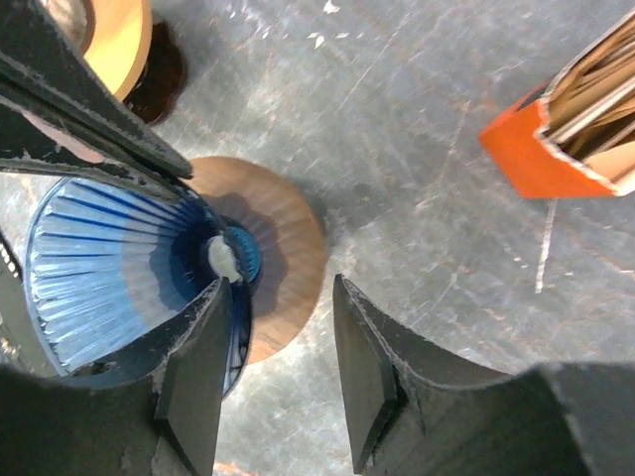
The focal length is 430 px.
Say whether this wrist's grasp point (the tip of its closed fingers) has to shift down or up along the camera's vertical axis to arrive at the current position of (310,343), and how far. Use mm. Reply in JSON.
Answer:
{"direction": "down", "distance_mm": 67}

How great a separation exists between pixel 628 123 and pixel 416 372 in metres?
0.201

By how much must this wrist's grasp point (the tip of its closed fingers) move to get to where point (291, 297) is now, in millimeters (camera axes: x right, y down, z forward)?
(1, 9, 42)

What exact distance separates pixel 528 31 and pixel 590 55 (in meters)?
0.140

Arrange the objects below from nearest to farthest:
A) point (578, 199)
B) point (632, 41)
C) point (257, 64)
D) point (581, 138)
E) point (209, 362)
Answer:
1. point (209, 362)
2. point (632, 41)
3. point (581, 138)
4. point (578, 199)
5. point (257, 64)

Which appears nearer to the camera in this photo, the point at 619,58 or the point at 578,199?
the point at 619,58

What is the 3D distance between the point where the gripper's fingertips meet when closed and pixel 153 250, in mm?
82

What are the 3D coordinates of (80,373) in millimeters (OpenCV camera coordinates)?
(-42, 24, 73)

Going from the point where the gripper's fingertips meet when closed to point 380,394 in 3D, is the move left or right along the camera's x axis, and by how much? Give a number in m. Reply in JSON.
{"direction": "right", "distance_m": 0.023}

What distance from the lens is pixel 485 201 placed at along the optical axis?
1.031 ft

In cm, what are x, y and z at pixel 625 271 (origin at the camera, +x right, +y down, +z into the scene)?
(20.9, 2.3, 30.5)

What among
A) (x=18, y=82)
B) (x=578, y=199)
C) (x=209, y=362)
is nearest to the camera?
(x=18, y=82)

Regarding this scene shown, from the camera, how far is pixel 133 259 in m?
0.191

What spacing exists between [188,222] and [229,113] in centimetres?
15.9

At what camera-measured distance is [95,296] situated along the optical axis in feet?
0.589

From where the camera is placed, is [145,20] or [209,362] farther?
[145,20]

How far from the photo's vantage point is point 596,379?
35 mm

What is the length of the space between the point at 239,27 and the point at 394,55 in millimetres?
121

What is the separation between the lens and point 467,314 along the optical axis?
32.3 cm

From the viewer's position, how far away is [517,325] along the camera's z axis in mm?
319

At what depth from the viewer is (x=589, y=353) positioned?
0.313 m

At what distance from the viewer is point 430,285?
1.066 feet

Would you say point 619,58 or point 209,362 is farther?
point 619,58

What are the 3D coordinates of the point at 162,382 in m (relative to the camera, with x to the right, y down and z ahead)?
(-0.025, 0.023, 0.067)

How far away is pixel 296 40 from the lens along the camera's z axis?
1.060 ft

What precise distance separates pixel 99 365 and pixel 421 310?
281 millimetres

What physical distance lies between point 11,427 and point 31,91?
7.3 centimetres
